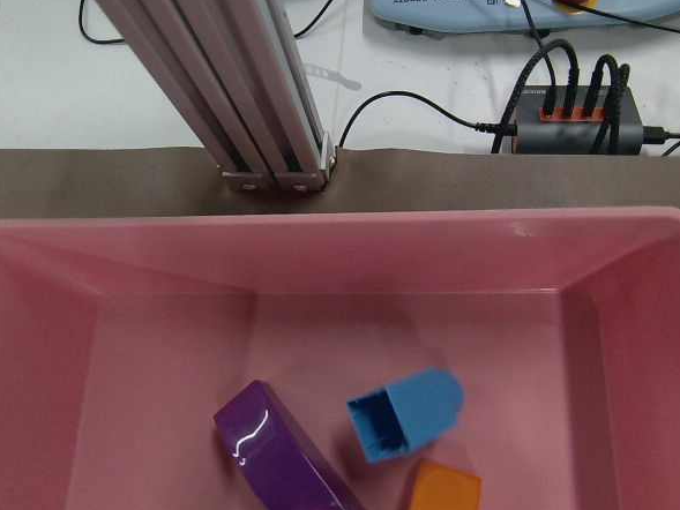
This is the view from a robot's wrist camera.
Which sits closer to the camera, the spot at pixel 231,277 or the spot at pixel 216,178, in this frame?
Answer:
The spot at pixel 231,277.
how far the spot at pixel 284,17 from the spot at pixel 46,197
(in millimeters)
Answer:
240 mm.
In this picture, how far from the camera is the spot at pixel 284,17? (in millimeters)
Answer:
231 mm.
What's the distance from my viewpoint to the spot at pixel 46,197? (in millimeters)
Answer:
375 mm.
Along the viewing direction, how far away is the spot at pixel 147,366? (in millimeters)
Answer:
325 mm.
